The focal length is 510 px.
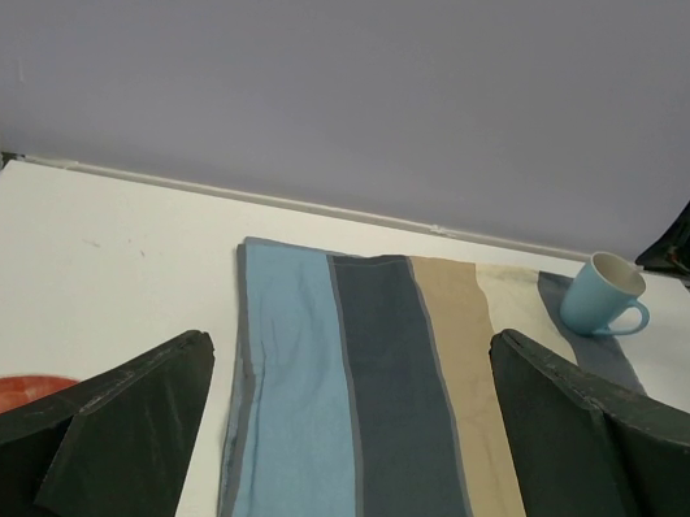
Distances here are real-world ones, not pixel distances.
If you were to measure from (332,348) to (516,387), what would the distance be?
0.45 m

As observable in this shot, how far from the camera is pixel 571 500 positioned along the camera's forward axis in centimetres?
9.0

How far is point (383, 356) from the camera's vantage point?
0.57 meters

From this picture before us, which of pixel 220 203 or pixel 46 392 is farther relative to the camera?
pixel 220 203

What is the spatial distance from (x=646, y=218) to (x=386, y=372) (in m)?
0.59

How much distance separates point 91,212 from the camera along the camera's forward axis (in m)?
0.63

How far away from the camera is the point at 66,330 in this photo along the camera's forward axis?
1.643 ft

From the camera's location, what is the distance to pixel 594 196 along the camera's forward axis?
0.81 metres

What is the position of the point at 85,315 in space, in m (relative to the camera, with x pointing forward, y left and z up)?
(0.520, 0.261, -0.057)

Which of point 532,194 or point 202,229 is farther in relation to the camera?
point 532,194

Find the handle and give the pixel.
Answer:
(637, 316)

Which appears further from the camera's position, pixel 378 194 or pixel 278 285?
pixel 378 194

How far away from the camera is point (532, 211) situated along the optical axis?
822 mm

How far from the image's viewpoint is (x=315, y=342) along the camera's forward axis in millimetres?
561

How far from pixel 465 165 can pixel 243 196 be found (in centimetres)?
32.9

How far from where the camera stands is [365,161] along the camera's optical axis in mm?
741

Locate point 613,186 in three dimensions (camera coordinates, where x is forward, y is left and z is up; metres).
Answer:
(0.798, -0.433, 0.116)

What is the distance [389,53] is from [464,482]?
50.3 cm
